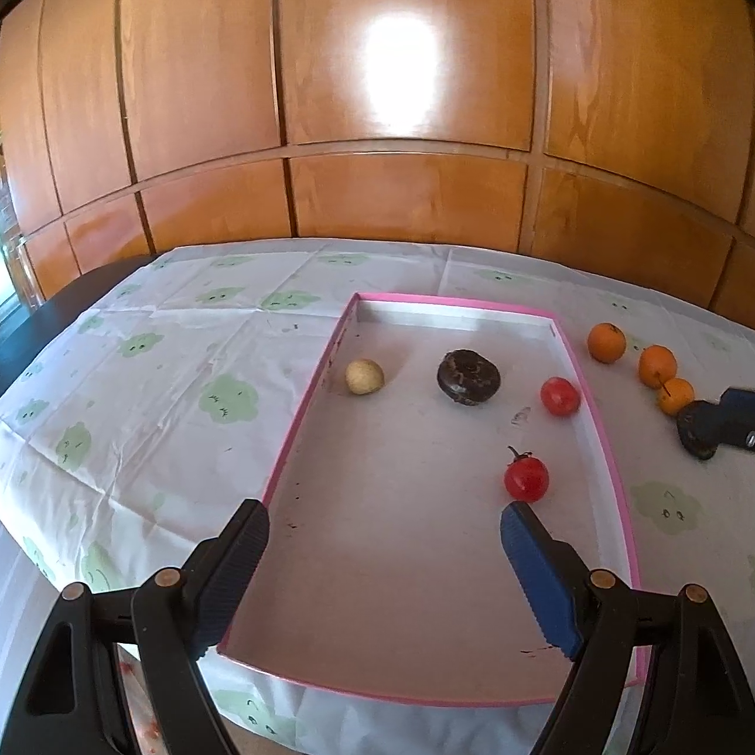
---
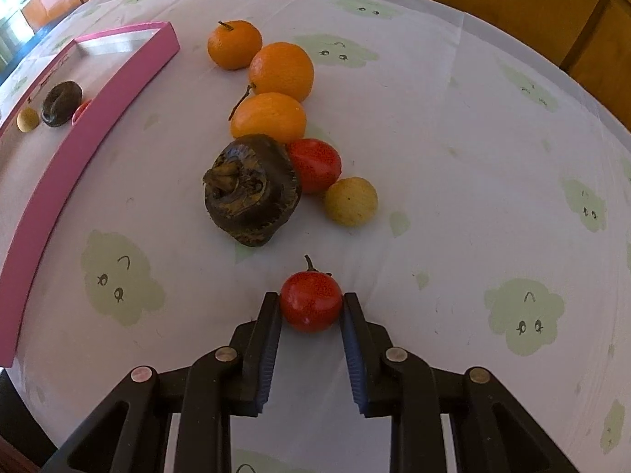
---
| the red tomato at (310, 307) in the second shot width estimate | 2.7 cm |
